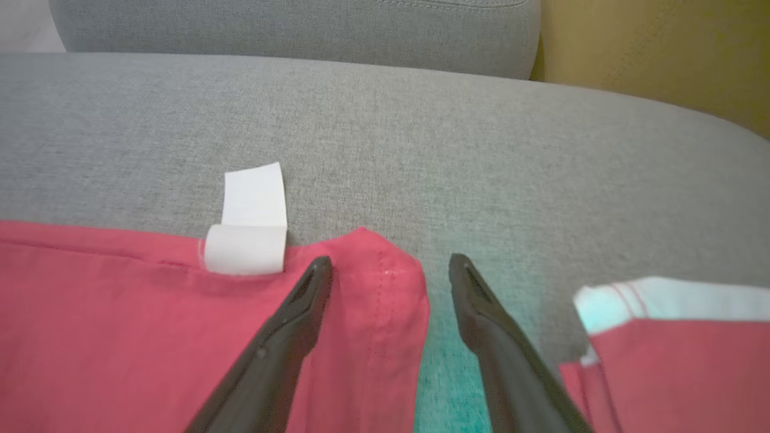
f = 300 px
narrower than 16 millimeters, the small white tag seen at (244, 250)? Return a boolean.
False
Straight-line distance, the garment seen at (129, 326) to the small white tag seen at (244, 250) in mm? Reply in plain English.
~45 millimeters
